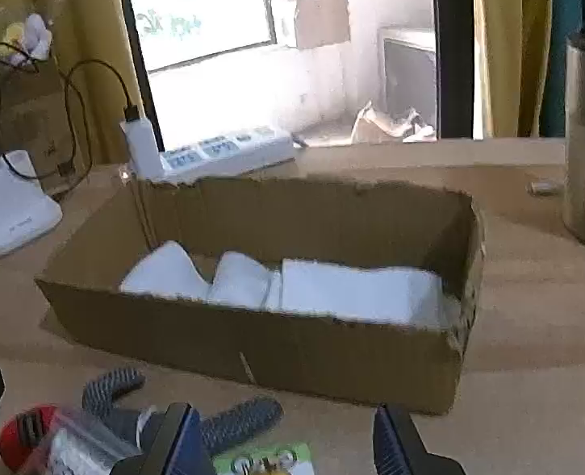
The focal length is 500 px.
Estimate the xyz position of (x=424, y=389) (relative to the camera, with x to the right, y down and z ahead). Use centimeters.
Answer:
(6.4, 7.2, 22.7)

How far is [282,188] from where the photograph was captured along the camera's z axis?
339 mm

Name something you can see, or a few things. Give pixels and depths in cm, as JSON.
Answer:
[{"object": "open-topped cardboard box", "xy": [294, 358], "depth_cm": 24.3}]

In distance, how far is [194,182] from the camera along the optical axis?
36.1 centimetres

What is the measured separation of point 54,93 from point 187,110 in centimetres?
195.1

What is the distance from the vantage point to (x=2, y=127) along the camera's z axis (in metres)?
0.51

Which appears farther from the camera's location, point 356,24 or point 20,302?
point 356,24

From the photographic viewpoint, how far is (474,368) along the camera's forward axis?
0.865ft

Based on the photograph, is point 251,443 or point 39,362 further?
point 39,362

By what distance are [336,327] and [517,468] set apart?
0.376 feet

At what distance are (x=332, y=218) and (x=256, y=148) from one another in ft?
0.72

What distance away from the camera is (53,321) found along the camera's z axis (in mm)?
353

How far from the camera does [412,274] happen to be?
0.30 m

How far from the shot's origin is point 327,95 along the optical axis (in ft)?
8.61

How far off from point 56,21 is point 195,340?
525 mm

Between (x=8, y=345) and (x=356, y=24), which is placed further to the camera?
(x=356, y=24)

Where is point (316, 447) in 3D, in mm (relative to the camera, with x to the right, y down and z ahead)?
(13, 106, 235)

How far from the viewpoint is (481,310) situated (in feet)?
0.99
